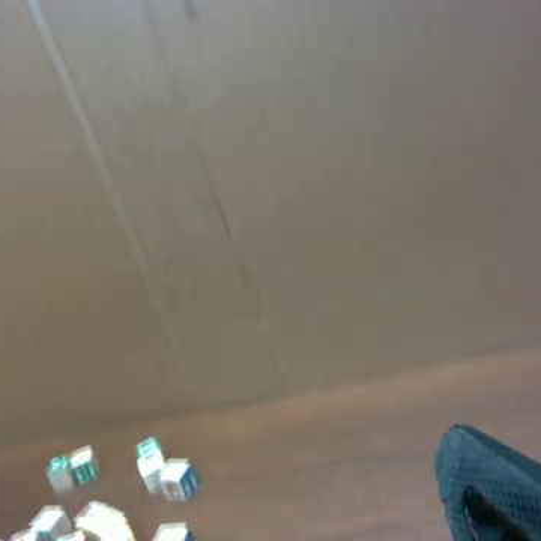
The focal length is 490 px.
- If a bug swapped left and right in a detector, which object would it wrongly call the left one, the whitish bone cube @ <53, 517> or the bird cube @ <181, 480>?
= the bird cube
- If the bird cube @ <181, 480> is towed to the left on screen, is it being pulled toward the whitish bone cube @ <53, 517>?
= yes
